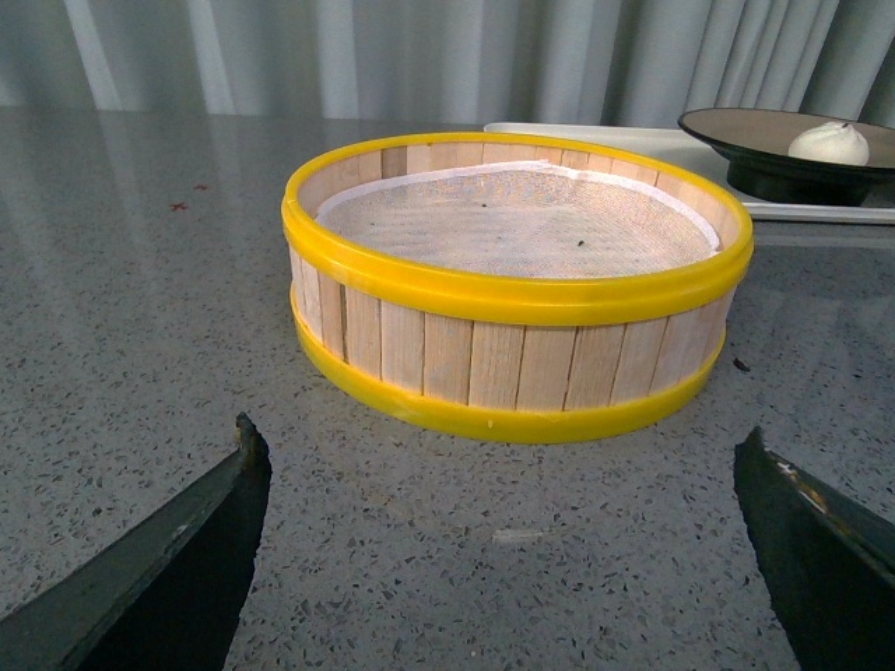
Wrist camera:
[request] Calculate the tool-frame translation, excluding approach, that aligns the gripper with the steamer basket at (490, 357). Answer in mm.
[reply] 6 to the right; 32 down
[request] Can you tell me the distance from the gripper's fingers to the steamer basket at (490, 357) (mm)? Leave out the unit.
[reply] 94
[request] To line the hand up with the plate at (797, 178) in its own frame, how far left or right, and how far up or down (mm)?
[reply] 266 to the right; 35 down
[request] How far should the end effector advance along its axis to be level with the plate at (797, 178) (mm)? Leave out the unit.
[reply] 361
